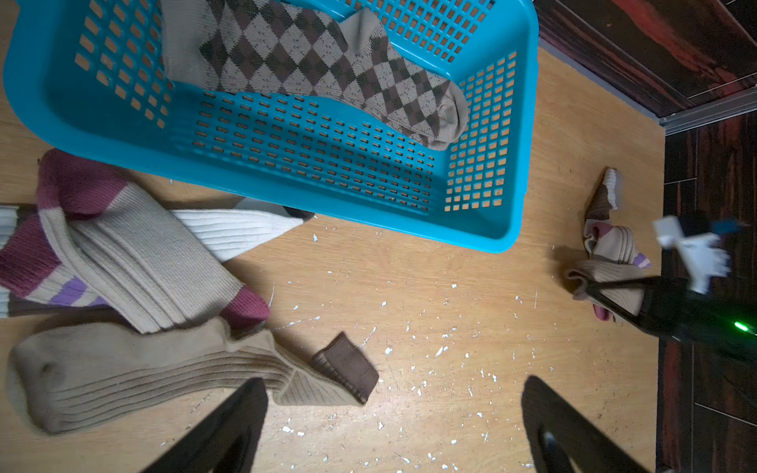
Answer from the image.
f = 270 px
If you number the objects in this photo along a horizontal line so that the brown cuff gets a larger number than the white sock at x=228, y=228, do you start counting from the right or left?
left

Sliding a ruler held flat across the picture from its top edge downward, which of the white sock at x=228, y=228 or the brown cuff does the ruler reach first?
the white sock

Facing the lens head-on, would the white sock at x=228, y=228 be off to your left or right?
right

